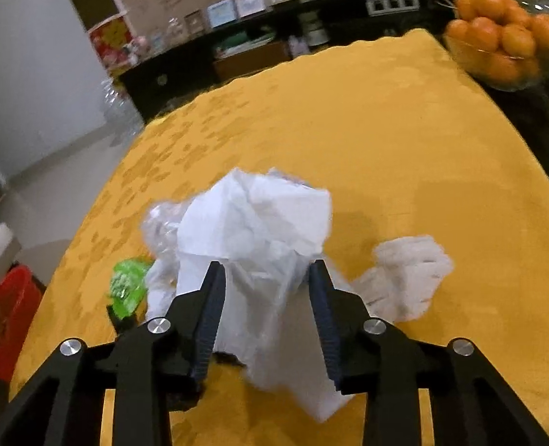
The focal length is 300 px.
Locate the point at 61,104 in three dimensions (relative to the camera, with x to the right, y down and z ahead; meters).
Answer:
(-1.793, -0.951, 1.907)

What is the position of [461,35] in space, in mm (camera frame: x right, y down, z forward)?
(251, -241, 282)

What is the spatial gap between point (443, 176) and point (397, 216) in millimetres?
64

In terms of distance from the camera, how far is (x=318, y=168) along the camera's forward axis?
30.3 centimetres

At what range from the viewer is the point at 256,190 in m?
0.16

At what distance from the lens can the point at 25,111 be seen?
1929 mm

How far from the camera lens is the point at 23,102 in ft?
6.08

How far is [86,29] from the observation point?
1.42 metres

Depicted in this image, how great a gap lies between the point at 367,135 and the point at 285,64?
1.184 feet

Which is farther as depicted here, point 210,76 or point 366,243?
point 210,76

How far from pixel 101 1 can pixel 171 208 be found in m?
2.06

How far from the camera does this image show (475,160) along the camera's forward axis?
0.23 m

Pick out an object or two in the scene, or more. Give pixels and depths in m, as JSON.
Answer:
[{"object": "white tissue", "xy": [260, 238], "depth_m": 0.141}]

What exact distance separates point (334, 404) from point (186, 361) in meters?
0.11

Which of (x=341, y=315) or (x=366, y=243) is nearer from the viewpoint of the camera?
(x=341, y=315)

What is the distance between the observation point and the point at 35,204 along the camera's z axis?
1783 millimetres

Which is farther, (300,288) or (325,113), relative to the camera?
(325,113)

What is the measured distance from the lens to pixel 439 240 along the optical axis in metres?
0.20
